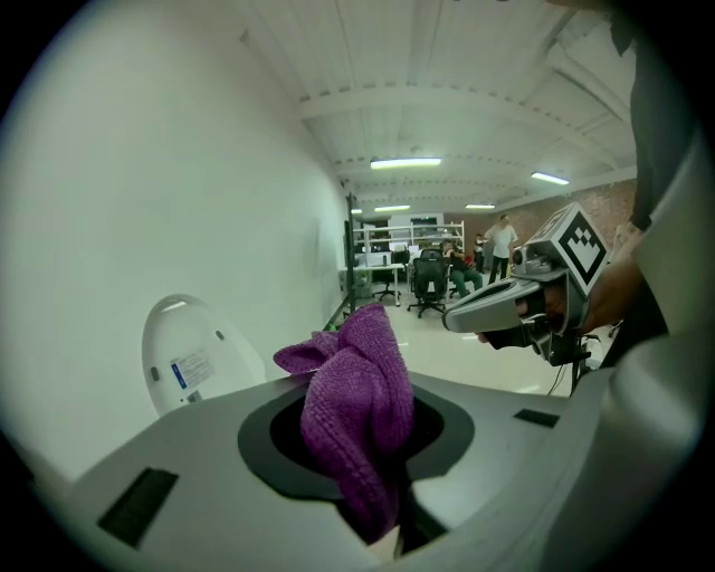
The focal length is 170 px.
**So how far away from us is the cloth in this picture? Use mm. Format: JSON**
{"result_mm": 61}

**Along the viewing direction, how far away is the spot at (283, 263)? Use mm. Format: JSON**
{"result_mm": 1232}

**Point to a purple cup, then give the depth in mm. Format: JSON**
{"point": null, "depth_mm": null}

